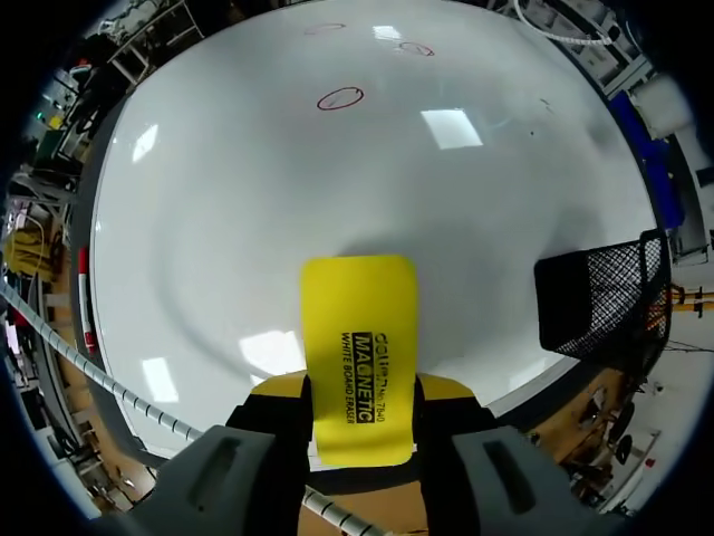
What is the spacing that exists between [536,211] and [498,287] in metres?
0.07

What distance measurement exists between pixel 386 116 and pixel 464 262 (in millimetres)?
123

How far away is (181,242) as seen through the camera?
14.3 centimetres

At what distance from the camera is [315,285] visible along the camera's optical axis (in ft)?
0.31

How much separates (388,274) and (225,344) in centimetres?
12.5

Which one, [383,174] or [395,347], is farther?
[383,174]

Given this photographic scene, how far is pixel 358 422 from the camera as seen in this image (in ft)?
0.29

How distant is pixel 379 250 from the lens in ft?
0.47

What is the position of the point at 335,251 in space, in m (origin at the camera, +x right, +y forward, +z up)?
(-0.017, 0.143, 0.013)

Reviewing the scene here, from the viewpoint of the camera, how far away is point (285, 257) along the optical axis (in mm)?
143

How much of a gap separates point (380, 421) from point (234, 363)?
10.9 cm

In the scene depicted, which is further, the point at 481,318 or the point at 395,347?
the point at 481,318

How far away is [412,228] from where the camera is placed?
14.5 centimetres

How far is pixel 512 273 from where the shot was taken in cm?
14.3

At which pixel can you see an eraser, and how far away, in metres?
(360, 357), 0.092 metres

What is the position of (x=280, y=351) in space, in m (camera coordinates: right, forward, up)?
(-0.053, 0.139, -0.050)

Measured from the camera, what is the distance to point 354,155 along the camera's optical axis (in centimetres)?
14.8
